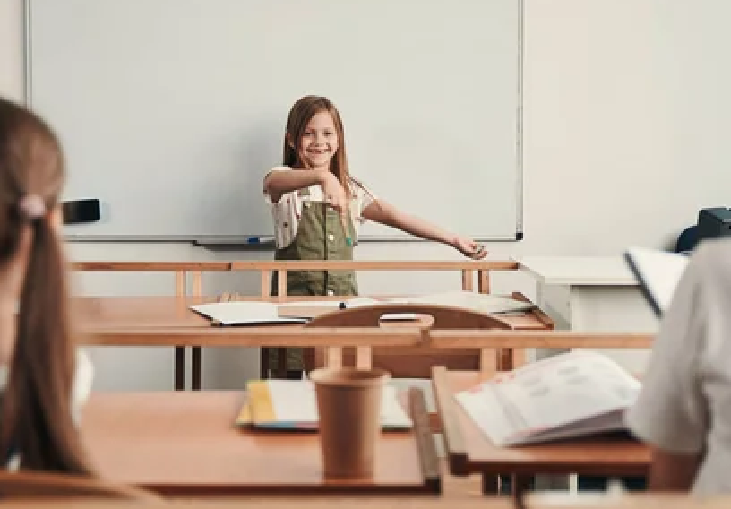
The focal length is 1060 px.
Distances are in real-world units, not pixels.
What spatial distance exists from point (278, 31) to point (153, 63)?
0.47 metres

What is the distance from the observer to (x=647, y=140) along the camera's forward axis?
3.88m

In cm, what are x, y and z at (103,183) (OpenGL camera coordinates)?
(-96, 26, -393)

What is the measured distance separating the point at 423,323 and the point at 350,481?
51.7 inches

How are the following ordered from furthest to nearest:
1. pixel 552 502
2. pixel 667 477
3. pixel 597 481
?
1. pixel 597 481
2. pixel 667 477
3. pixel 552 502

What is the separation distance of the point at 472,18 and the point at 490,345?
2546 millimetres

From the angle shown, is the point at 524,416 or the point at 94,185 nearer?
the point at 524,416

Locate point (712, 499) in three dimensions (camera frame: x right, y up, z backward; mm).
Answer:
(208, -146, -629)

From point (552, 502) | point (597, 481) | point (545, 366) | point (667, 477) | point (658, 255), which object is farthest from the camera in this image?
point (597, 481)

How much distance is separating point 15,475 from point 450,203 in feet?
10.4

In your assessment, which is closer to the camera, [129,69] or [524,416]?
[524,416]

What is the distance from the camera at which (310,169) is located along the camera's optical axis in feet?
11.5

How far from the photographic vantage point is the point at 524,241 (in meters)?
3.91

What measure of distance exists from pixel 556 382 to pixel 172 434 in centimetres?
50

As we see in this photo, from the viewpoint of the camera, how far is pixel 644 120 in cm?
388

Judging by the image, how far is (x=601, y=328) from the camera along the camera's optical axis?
2.64 metres

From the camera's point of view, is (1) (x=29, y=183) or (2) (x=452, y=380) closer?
(1) (x=29, y=183)

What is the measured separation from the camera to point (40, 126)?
42.0 inches

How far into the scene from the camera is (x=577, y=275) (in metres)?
2.61

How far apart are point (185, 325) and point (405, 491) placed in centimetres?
146

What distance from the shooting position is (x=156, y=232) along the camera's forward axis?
12.9 ft

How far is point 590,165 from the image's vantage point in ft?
12.8

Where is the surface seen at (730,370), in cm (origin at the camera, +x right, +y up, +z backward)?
(30, -9, -85)
